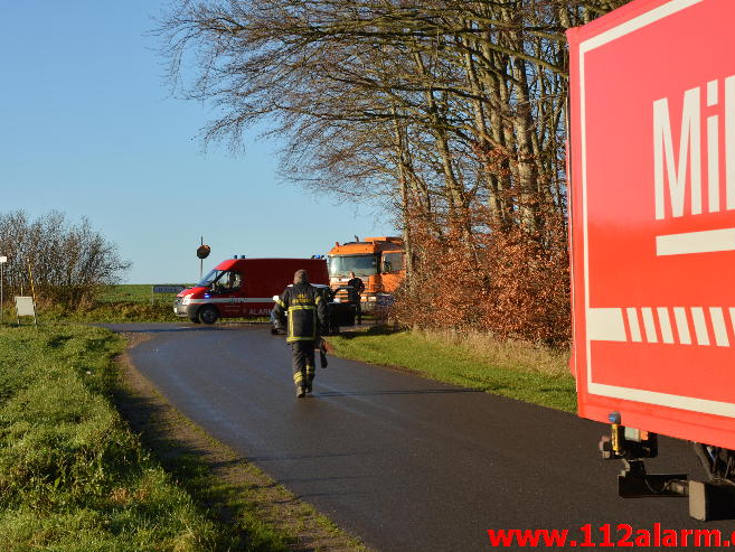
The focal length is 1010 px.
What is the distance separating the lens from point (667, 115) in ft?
16.2

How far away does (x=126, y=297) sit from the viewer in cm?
5908

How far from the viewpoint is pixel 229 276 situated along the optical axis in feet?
121

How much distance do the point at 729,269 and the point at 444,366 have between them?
13251 mm

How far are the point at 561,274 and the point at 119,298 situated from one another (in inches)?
1387

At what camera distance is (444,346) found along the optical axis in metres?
21.2

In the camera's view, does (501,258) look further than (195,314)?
No

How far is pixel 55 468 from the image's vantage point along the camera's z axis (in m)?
8.15

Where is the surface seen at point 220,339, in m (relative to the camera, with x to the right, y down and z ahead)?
(-3.88, 1.69, 26.59)

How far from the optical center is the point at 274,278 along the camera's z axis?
3740 cm

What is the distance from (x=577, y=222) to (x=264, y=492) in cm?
346

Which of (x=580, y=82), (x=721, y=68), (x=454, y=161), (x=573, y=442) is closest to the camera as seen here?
(x=721, y=68)

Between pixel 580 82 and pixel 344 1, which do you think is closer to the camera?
pixel 580 82

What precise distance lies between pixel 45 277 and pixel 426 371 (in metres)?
32.5

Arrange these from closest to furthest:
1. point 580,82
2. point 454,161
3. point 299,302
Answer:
point 580,82 → point 299,302 → point 454,161

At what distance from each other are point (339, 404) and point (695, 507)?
8284 mm

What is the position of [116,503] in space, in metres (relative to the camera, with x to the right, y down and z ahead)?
(-1.77, 1.61, 7.10)

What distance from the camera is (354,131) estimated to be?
85.1 feet

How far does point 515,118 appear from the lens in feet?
61.8

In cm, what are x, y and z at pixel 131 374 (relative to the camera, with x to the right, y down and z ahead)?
(-415, 173, 1766)

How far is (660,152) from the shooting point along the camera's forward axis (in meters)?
4.97

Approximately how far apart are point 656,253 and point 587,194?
0.75m

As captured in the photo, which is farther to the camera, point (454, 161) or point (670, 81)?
point (454, 161)
